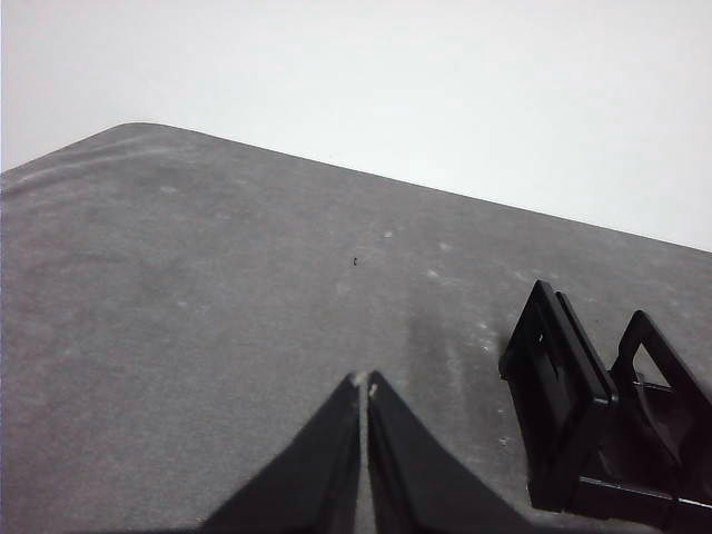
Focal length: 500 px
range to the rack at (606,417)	0.244m
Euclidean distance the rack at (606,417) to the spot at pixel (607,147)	0.530m
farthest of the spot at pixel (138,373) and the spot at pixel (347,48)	the spot at pixel (347,48)
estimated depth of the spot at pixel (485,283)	0.505m
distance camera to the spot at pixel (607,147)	0.674m
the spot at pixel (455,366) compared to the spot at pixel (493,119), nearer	the spot at pixel (455,366)
